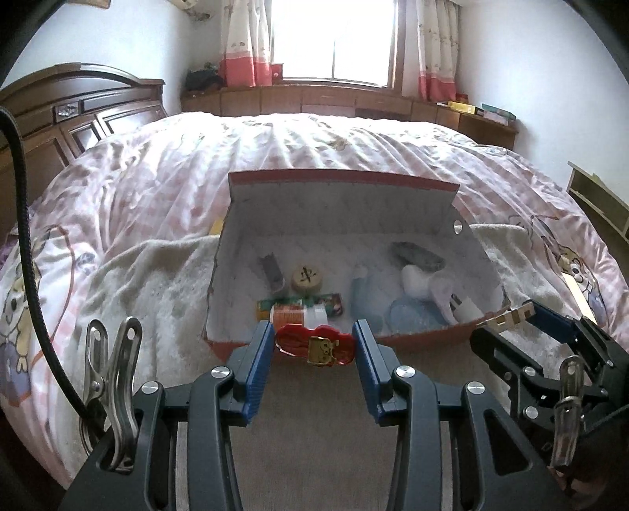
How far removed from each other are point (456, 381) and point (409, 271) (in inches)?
4.91

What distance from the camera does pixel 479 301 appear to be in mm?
224

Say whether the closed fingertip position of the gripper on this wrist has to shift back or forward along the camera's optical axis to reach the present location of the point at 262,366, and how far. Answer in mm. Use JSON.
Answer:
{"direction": "back", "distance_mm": 41}

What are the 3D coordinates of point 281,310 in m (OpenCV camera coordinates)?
(-0.026, 0.036, 0.183)

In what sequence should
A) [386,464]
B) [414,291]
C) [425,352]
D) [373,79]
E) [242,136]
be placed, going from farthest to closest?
[373,79] > [242,136] > [414,291] > [425,352] > [386,464]

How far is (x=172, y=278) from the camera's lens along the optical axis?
24.7cm

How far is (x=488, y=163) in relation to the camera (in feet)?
1.797

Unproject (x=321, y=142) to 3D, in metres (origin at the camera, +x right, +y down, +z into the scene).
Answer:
(0.013, -0.269, 0.488)

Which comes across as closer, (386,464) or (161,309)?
(386,464)

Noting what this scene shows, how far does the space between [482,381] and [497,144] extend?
2522 millimetres

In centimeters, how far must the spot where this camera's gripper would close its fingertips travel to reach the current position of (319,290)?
11.0

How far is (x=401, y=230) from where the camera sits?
1.021 ft

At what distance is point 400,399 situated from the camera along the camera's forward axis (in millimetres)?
68

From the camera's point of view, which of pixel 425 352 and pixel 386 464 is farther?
pixel 425 352

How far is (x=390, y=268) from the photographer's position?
0.883 feet

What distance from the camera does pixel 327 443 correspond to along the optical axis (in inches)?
5.83

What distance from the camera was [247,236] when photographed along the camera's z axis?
29.2 centimetres

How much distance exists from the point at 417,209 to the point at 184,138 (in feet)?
2.404

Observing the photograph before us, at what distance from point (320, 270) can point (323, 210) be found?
0.071 m

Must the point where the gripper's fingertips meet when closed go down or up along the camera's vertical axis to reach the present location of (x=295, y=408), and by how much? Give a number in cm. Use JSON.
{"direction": "down", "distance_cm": 7.9}

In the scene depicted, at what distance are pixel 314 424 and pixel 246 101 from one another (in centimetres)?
240.4

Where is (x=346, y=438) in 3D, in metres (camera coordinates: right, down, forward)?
(0.024, 0.135, 0.151)

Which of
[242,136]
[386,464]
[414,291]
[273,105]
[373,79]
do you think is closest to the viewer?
[386,464]

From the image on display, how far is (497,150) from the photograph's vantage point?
0.741 meters

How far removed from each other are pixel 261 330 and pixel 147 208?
1.191 ft

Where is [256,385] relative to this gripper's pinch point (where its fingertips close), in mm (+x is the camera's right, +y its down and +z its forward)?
(-21, 9, -52)
